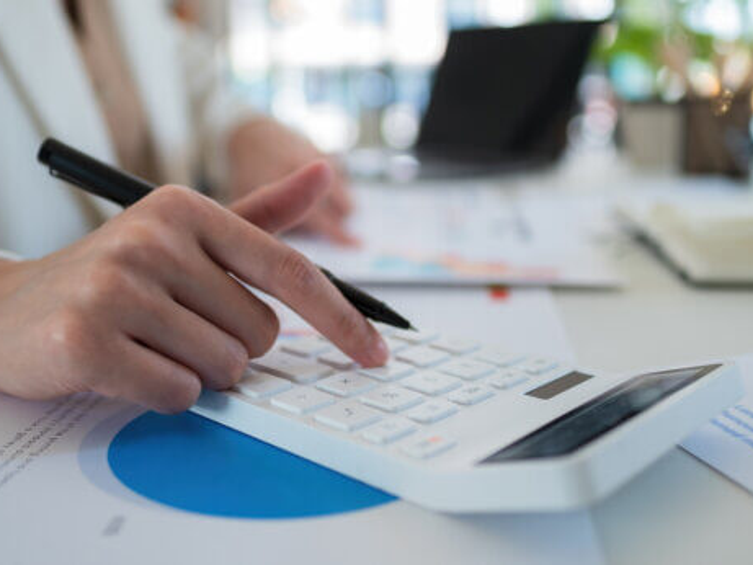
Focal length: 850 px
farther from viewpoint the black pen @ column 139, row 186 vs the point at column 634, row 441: the black pen @ column 139, row 186
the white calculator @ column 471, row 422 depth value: 24 centimeters
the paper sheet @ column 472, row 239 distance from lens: 49 centimeters
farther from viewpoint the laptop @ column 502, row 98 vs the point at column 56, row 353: the laptop @ column 502, row 98
